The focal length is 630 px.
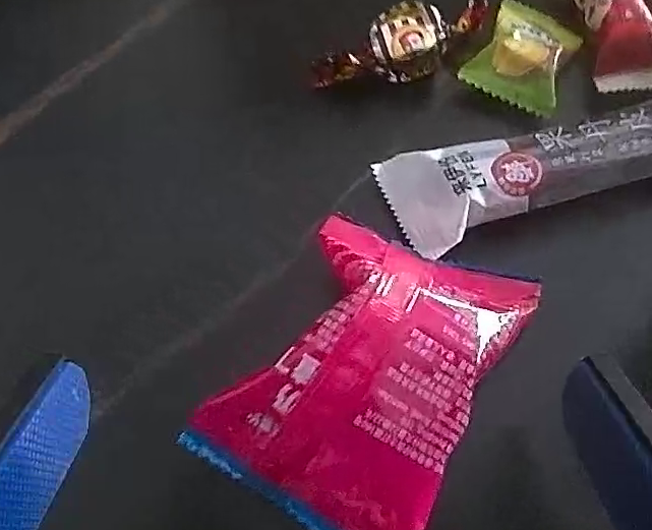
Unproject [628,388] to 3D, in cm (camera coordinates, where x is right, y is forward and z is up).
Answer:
(5.2, 9.9, -2.3)

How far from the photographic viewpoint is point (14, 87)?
0.21 metres

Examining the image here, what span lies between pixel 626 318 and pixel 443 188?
0.06 metres

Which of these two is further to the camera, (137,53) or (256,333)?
(137,53)

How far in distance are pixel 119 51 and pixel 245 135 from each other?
0.07 metres

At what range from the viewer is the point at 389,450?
0.422ft

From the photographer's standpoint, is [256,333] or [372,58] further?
[372,58]

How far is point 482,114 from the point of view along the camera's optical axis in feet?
0.61

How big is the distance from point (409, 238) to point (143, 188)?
83 millimetres

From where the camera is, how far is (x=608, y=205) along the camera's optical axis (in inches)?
6.64

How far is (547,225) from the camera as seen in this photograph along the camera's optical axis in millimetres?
168

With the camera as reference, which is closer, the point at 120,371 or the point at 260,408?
the point at 260,408

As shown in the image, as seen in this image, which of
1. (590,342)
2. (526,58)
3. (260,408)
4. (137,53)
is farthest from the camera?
(137,53)

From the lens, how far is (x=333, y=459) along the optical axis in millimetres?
129

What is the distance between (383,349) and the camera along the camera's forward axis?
131mm

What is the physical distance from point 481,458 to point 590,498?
0.098 feet

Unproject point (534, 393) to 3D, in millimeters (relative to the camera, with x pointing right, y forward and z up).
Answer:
(52, 150, -33)

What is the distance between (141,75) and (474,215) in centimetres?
12.7

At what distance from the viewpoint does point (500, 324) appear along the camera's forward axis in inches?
5.67

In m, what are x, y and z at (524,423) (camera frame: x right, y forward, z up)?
(0.049, 0.146, -0.040)

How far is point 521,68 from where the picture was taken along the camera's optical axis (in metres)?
0.18

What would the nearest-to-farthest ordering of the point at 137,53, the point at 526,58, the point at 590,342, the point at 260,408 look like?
the point at 260,408
the point at 590,342
the point at 526,58
the point at 137,53
